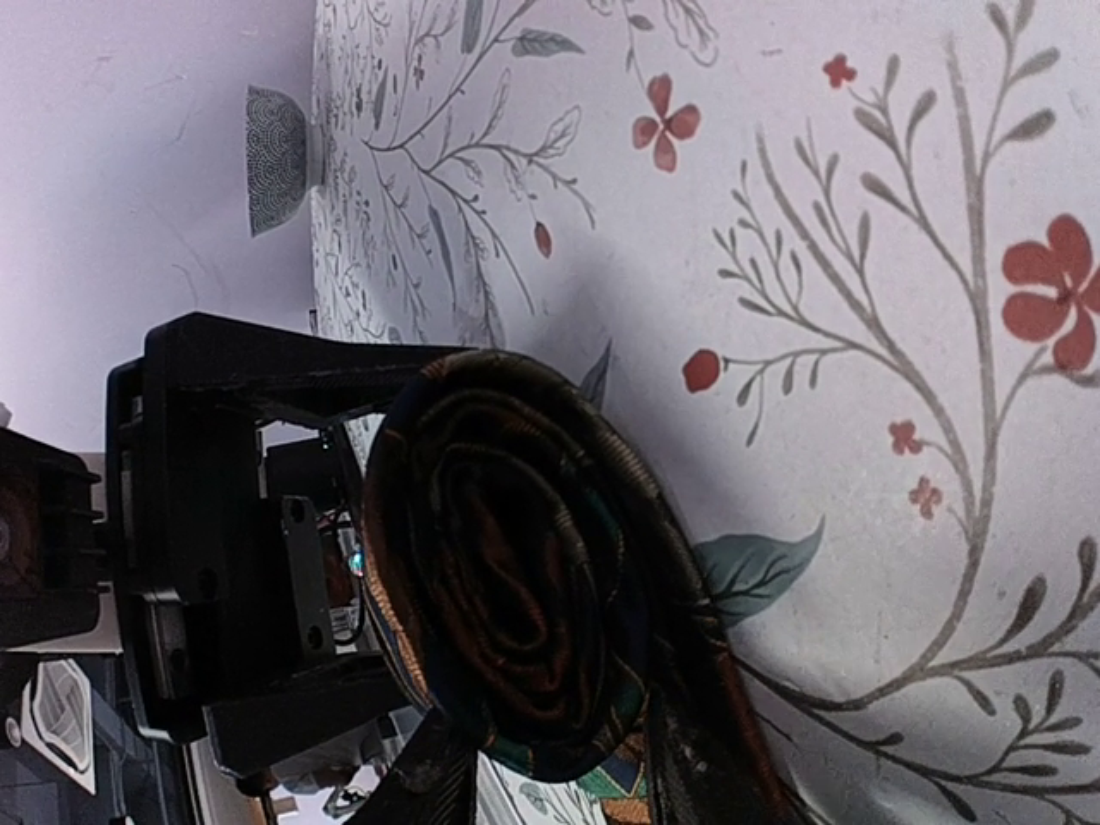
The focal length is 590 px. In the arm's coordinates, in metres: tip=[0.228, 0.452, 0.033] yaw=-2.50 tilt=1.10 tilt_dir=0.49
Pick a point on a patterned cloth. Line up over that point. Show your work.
Patterned cloth: pixel (543, 611)
Where the gripper would land: (657, 668)
Offset right in the picture: about -0.007 m
Offset up in the picture: about 0.018 m
Picture right, in the arm's axes = (cos(yaw), sin(yaw)) = (cos(-2.50), sin(-2.50)) = (-0.801, -0.598)
Picture up, in the arm's axes = (-sin(yaw), cos(yaw)) = (0.598, -0.801)
Move = offset right * picture right + offset up * picture up = -0.007 * (-0.801, -0.598) + 0.018 * (0.598, -0.801) = (0.016, -0.010) m
Goal = tip + move = (0.228, 0.452) + (0.016, -0.010) = (0.244, 0.442) m
Length of the move = sqrt(0.016^2 + (-0.010)^2) = 0.019 m
Already lined up (within 0.02 m)? 0.019 < 0.02, so yes
